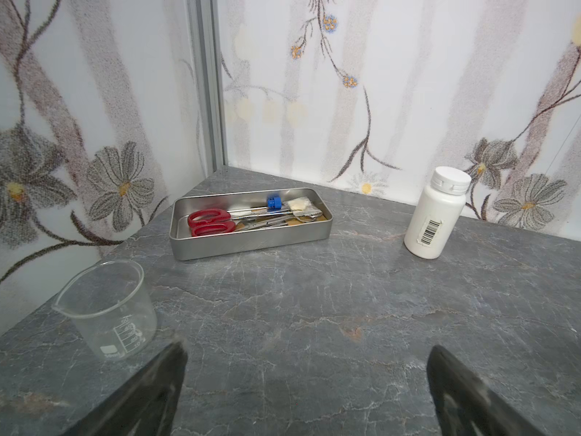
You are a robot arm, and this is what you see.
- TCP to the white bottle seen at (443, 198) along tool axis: 20.7 centimeters
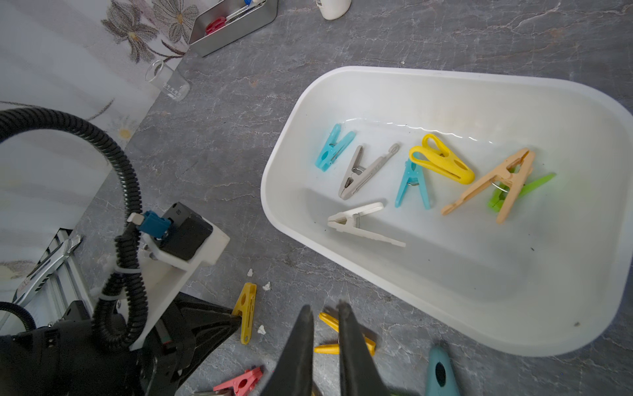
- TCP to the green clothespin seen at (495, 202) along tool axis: 10.1 centimeters
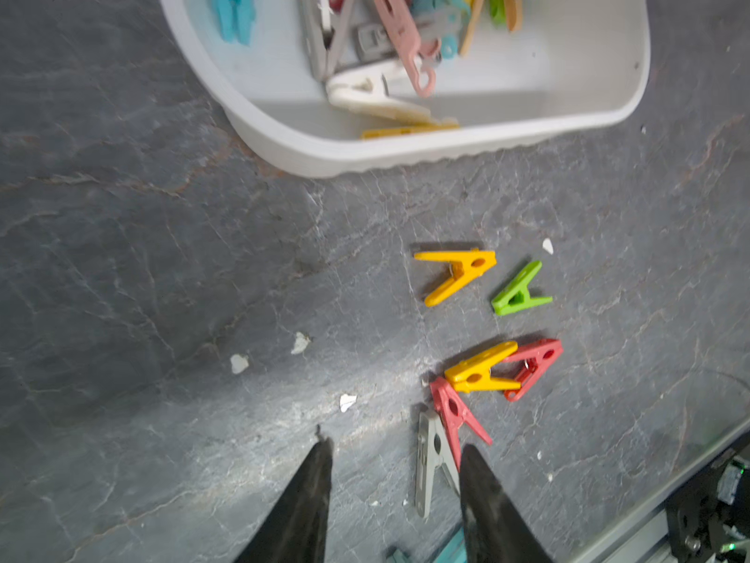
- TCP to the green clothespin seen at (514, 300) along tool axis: 12.6 centimeters
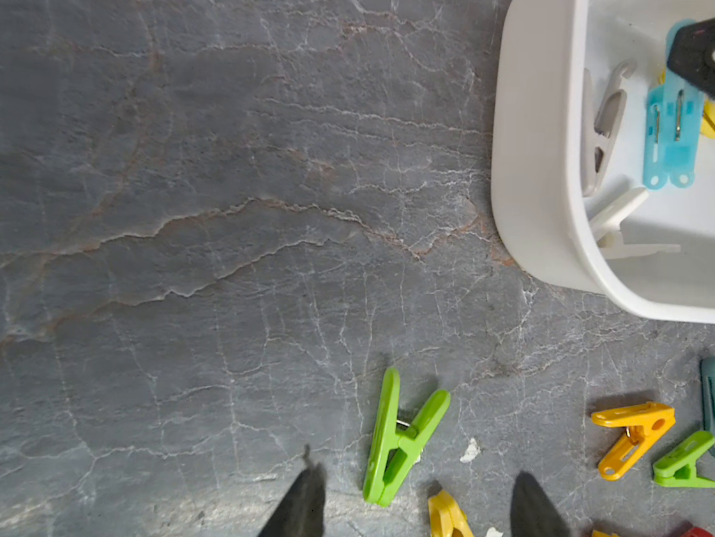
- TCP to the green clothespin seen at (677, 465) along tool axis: 10.3 centimeters
